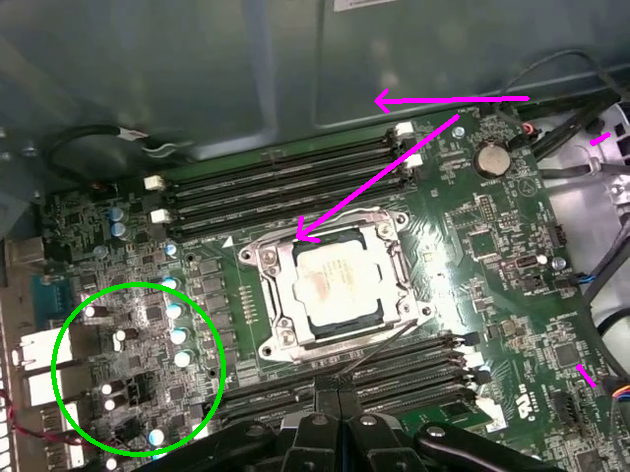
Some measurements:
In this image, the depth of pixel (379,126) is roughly 24.4 centimeters.
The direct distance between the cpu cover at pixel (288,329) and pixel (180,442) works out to 8.4 centimeters.
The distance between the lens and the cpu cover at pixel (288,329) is 21.8 centimeters.
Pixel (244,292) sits 22.5 centimeters from the camera.
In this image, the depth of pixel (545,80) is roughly 24.6 centimeters.
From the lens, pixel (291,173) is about 23.5 centimeters away.
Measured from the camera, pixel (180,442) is 20.9 centimeters away.
